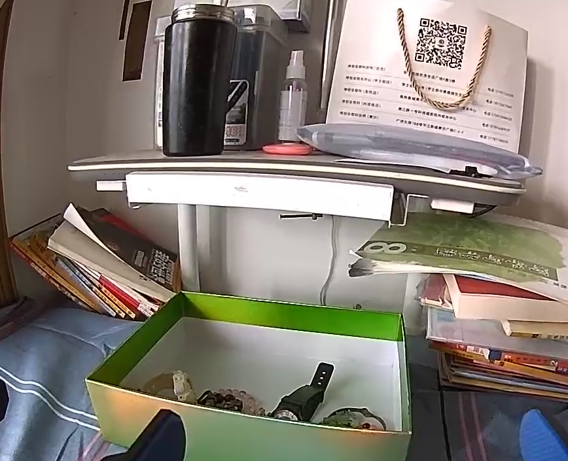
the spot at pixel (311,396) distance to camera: 0.36 meters.
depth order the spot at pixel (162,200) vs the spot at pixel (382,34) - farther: The spot at pixel (382,34).
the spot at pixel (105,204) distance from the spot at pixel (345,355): 0.52 meters.
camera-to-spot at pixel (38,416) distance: 0.33 meters.
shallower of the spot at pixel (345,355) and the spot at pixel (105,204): The spot at pixel (345,355).
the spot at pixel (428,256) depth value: 0.36 meters.
